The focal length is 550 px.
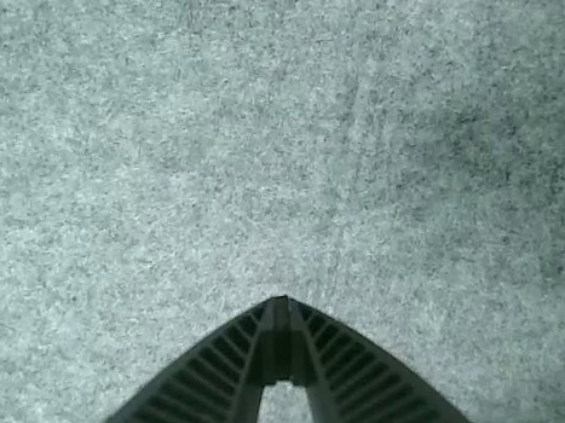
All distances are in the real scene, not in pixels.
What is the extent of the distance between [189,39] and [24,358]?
5.81 inches

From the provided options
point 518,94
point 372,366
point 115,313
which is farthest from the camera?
point 115,313

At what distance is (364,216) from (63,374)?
14.1cm

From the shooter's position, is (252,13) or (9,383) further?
(9,383)

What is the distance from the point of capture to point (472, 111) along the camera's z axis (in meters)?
0.196

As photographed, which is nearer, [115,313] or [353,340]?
[353,340]

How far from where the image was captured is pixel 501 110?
0.194 m

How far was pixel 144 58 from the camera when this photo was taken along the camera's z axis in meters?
0.214

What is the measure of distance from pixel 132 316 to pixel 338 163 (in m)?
0.104

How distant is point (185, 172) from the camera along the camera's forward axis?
216mm

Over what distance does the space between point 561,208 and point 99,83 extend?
181 mm

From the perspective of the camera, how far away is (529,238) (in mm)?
197

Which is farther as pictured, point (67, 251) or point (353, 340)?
point (67, 251)

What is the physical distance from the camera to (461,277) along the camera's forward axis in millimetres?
202

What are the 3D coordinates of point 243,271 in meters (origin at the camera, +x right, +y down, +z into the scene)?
(-0.015, 0.024, 0.216)

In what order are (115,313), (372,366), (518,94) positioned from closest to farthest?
(372,366)
(518,94)
(115,313)

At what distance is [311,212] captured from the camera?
0.685 feet

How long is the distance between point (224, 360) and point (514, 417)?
0.150 metres

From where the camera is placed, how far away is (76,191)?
8.82 inches

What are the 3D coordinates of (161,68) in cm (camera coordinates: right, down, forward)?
(-4.6, -5.5, 21.3)

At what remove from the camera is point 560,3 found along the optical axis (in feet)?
0.612

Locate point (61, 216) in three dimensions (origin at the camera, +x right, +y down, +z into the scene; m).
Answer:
(-0.088, 0.002, 0.226)
